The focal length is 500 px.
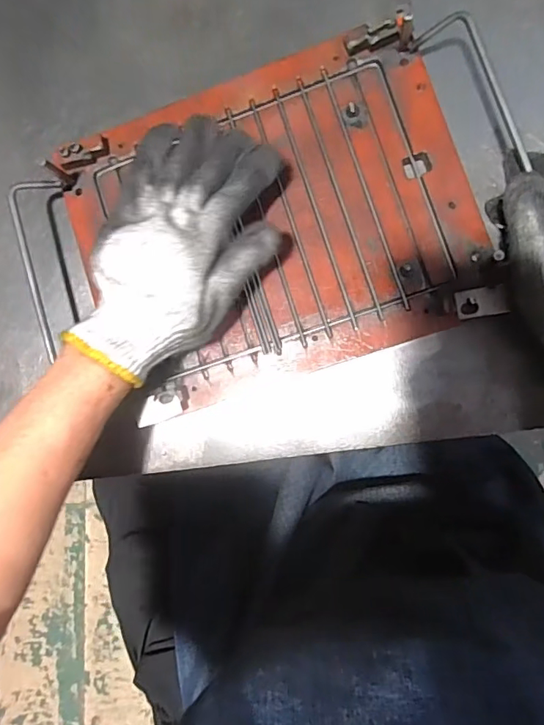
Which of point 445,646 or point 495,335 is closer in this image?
point 445,646

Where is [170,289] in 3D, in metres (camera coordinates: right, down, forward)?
(-0.065, -0.047, 0.320)

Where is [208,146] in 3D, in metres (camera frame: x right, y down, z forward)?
(-0.045, -0.153, 0.353)

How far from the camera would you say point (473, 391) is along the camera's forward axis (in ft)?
1.217

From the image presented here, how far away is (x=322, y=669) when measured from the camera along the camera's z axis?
0.749 ft

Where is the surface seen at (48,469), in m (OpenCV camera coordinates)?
(-0.129, 0.062, 0.286)

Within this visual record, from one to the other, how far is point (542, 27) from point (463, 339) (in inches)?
9.87

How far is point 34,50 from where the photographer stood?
1.439 feet

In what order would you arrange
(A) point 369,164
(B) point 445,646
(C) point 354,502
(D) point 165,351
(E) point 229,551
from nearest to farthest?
(B) point 445,646
(D) point 165,351
(A) point 369,164
(C) point 354,502
(E) point 229,551

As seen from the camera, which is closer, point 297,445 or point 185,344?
point 185,344

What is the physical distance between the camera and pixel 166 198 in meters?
0.337

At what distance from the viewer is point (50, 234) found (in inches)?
16.84

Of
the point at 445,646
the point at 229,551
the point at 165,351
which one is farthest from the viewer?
the point at 229,551

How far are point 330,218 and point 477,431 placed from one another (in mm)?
195

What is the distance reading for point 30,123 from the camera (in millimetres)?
438

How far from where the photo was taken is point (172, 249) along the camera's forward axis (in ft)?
1.035

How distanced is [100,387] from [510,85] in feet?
1.246

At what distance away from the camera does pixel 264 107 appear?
39.4cm

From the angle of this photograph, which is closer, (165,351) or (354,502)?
(165,351)

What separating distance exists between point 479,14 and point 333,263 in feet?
0.758

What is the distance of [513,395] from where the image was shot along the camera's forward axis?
36.8 centimetres

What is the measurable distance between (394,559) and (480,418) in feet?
0.451
